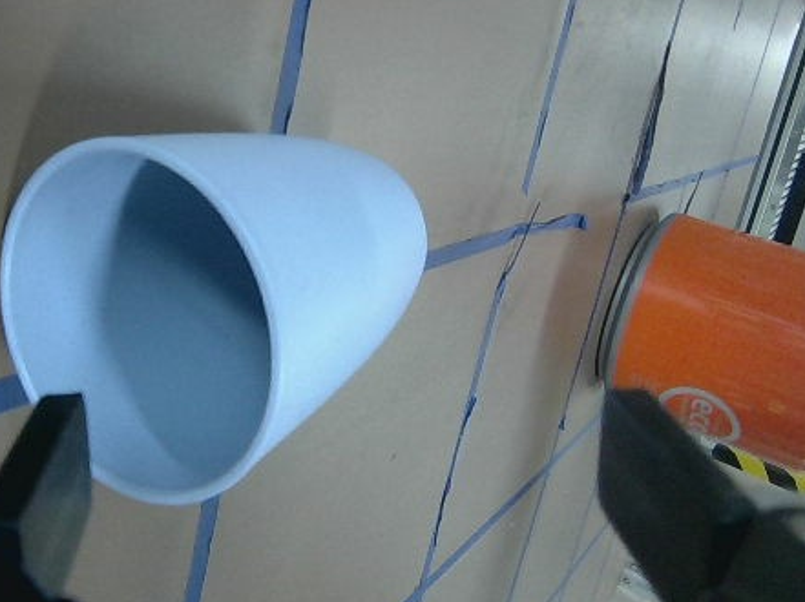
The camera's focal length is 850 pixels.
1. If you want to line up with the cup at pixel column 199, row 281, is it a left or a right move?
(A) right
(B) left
B
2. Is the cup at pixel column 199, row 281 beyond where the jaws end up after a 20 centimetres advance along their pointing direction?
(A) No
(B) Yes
A
